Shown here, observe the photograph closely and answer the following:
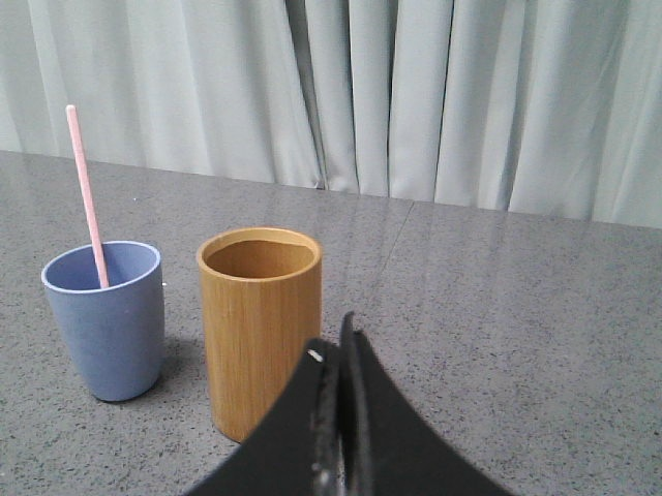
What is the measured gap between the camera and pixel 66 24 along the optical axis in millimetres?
838

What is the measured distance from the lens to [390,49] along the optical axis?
0.73m

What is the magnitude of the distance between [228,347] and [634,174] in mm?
609

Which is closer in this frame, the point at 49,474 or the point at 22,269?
the point at 49,474

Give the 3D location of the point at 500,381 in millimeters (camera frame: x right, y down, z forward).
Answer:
(140, 119, 417)

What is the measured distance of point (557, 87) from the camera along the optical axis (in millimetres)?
671

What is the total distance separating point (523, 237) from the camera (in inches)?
26.65

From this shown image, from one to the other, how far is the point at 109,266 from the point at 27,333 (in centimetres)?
13.8

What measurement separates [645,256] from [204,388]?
1.784 feet

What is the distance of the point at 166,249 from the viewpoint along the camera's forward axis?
62.8cm

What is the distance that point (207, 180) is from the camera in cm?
86.8

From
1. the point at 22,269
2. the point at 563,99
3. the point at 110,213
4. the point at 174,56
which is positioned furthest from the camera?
the point at 174,56

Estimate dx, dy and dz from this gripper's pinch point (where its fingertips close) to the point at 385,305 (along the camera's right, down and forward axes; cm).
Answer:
(5.6, 3.9, 40.3)

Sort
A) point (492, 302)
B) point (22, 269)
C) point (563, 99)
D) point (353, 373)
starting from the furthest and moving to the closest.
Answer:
point (563, 99) → point (22, 269) → point (492, 302) → point (353, 373)

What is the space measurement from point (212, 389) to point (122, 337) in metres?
0.07

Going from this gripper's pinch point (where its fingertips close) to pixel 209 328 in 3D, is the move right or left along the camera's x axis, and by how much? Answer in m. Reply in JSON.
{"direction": "left", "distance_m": 0.080}

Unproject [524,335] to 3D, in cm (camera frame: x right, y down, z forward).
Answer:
(18.3, 9.2, 47.6)

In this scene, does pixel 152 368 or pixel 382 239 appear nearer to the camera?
pixel 152 368

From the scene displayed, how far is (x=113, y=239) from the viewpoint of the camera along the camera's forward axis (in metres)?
0.65

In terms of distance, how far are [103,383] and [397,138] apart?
1.767ft

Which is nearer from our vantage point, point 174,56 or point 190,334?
point 190,334

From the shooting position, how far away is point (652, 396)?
0.40 meters

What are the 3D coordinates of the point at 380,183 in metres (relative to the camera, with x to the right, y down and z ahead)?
(0.083, -0.083, 0.802)

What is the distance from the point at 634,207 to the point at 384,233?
0.35m

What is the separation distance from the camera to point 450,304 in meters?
0.52

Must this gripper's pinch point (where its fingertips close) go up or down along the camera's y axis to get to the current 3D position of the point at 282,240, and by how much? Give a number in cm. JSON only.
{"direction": "up", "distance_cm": 2.9}

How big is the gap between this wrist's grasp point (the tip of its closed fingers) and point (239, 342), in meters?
0.21
